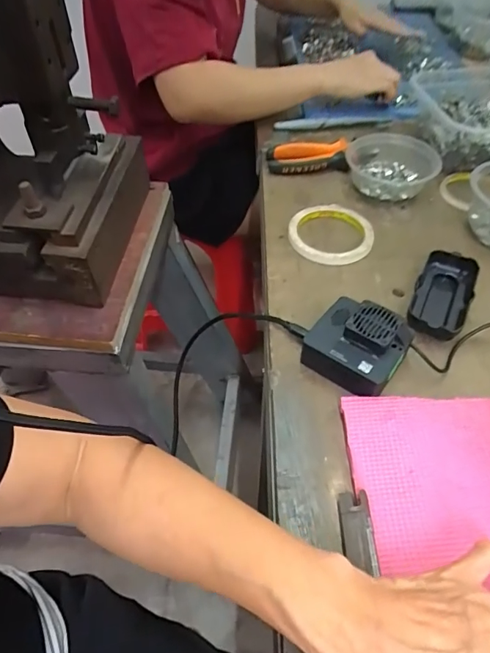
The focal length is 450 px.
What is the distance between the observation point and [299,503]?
1.123ft

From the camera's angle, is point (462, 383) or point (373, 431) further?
point (462, 383)

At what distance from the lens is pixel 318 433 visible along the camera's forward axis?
0.377 meters

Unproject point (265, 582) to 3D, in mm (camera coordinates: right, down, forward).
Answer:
(11, 140, 248)

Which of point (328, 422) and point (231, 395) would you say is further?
point (231, 395)

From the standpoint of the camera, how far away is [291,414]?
1.273ft

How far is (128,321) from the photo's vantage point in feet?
1.731

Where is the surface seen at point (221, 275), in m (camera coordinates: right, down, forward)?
(-0.066, -0.140, 1.249)

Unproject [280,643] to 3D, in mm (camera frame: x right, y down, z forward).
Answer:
(23, 202, 289)

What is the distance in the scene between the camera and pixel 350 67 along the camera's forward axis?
2.173 feet

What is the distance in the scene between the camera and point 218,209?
876 millimetres

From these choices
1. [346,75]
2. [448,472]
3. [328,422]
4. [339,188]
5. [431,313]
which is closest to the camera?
[448,472]

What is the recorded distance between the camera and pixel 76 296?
501 millimetres

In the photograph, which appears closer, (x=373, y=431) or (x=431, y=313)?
(x=373, y=431)

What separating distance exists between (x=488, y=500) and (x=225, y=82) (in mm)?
563

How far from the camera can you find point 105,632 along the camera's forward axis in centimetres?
42.6

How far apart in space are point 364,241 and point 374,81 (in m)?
0.334

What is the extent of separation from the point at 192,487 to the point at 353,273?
30.0 centimetres

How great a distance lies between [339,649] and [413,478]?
0.483ft

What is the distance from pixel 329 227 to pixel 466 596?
1.306 ft

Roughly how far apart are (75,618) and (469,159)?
0.678m

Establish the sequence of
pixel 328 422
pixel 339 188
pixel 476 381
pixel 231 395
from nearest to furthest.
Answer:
pixel 328 422 → pixel 476 381 → pixel 339 188 → pixel 231 395

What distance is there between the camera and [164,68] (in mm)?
615
